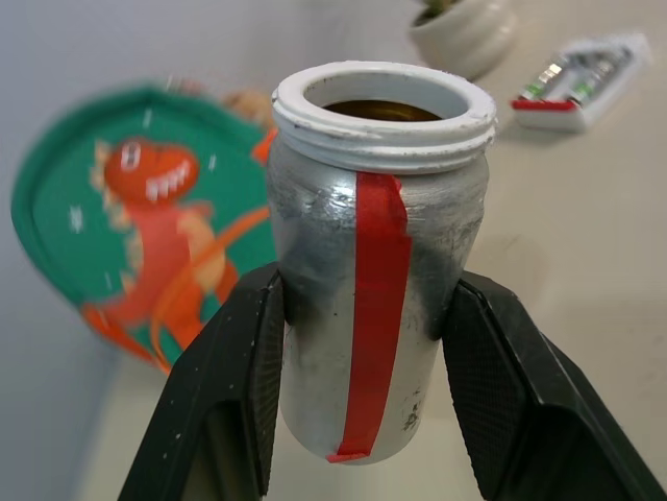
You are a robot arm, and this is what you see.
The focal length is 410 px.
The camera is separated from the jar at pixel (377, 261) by 71 millimetres.
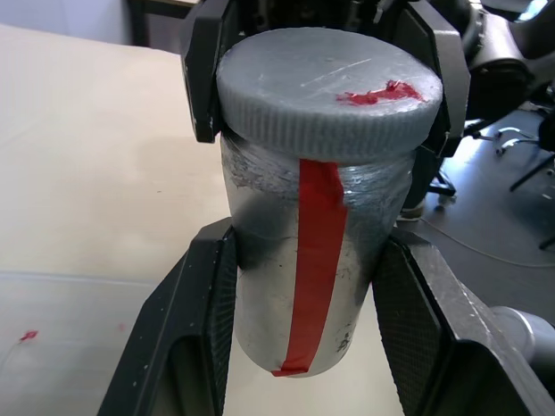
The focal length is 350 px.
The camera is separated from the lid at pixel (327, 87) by 67 millimetres.
